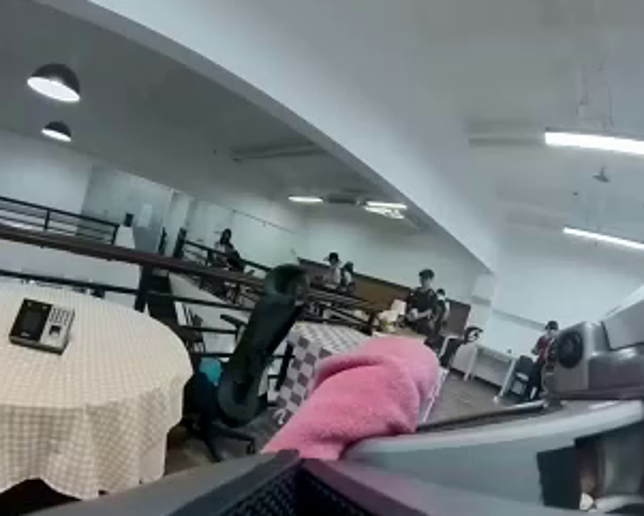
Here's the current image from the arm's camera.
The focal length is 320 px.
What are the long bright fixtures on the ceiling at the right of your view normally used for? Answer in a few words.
Lighting the room
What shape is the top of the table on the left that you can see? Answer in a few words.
Round
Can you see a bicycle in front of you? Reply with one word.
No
The round checked table at (18, 401) closer than the spot at pixel (93, 465)? Write 1 for yes and 0 for no.
1
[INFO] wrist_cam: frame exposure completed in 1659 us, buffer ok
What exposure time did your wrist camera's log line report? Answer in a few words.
1659 us
